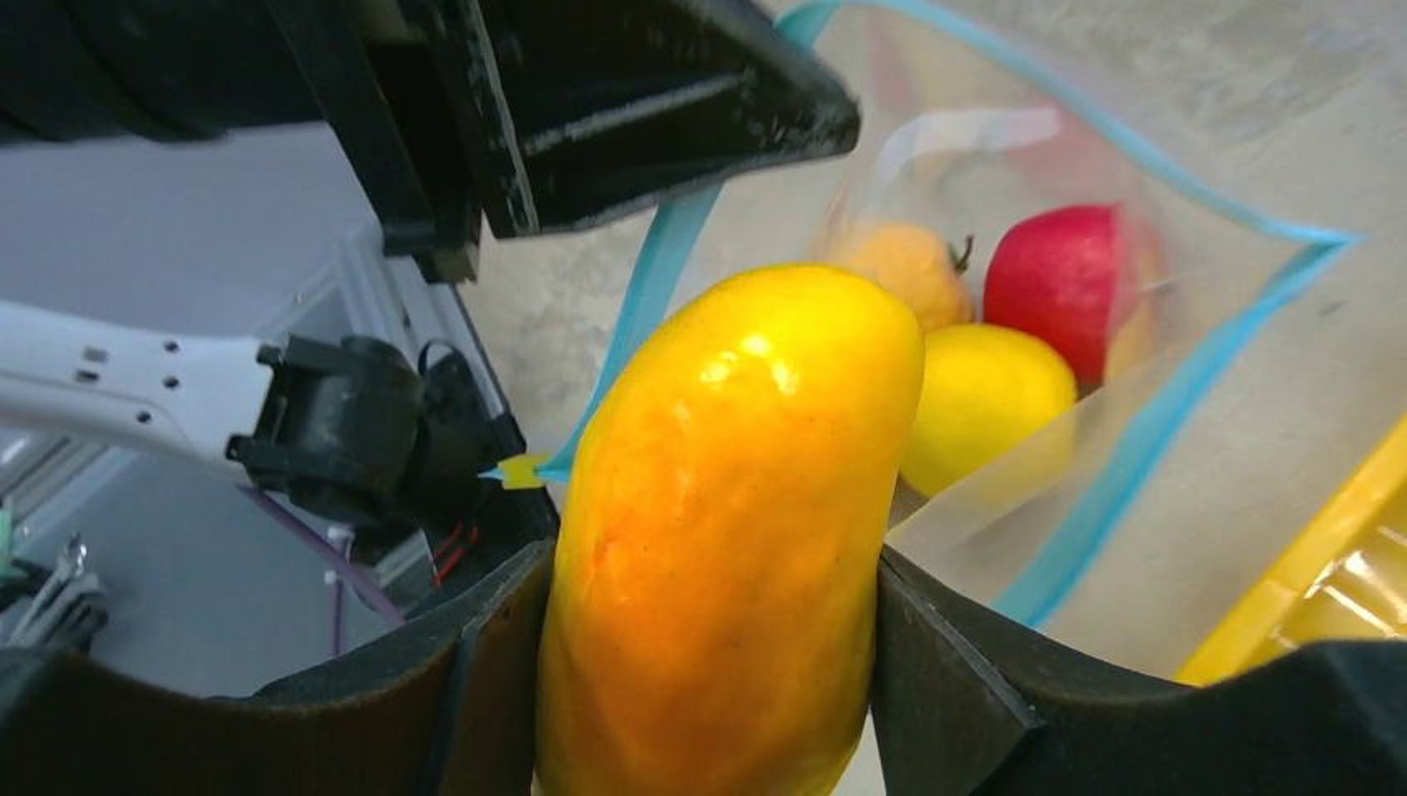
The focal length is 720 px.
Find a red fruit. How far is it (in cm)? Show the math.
Location: (1052, 274)
Edges: (996, 252), (1130, 308)
Apparent size = sqrt((1130 - 996)^2 + (308 - 252)^2) = 145 px
True size ≈ 6.5 cm
Depth = focal length * true size / apparent size = 720 * 6.5 / 145 = 32.3 cm
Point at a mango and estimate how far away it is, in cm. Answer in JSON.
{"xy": [705, 659], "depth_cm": 10.1}
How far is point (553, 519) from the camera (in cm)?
44.0
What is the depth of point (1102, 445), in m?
0.336
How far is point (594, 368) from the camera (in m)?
0.477
